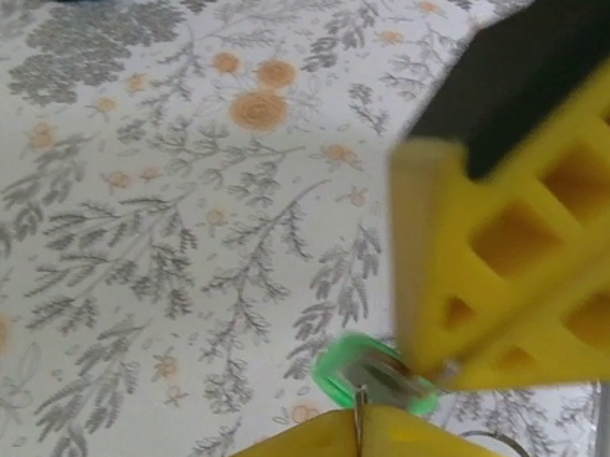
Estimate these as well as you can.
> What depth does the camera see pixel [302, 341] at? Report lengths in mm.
309mm.
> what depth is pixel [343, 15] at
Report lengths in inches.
18.8in.
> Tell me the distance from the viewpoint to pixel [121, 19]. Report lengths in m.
0.459m.
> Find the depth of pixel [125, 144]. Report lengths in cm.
38.5cm.
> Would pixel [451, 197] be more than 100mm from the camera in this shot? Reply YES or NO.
NO.
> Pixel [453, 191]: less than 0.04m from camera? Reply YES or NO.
NO.
